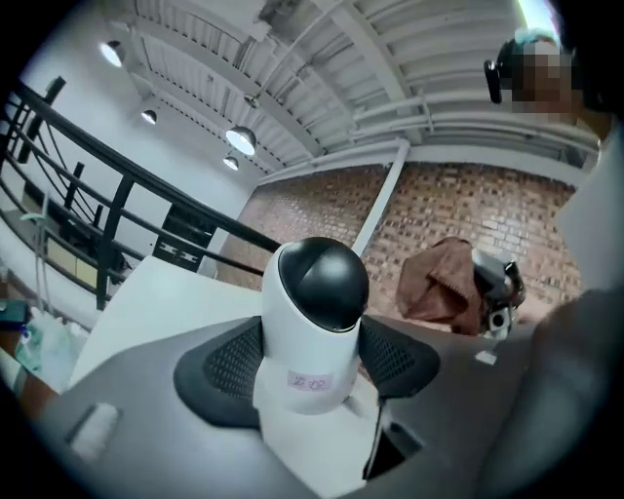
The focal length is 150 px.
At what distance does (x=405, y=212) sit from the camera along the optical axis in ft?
3.707

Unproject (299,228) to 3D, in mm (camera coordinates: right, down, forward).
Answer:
(-172, -260, 2122)

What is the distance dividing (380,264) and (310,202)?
1495mm

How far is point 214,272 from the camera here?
16.614 feet

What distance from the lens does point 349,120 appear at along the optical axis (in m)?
1.478

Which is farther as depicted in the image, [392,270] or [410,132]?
[410,132]

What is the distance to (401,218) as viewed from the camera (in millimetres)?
1137

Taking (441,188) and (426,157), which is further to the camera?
(426,157)

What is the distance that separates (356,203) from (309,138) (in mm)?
1866

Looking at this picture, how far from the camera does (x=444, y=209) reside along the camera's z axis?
901 mm

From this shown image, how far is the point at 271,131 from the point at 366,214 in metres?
3.066

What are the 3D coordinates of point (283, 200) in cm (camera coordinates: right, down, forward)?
(-59.9, -97.5, 300.1)

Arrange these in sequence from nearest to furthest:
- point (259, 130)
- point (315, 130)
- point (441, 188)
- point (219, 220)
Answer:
point (219, 220)
point (441, 188)
point (315, 130)
point (259, 130)

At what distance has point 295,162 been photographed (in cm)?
370.6

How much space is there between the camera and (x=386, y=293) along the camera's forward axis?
3.263 feet

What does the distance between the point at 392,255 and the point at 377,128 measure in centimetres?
139.9

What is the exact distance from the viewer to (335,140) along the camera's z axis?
229.4 cm
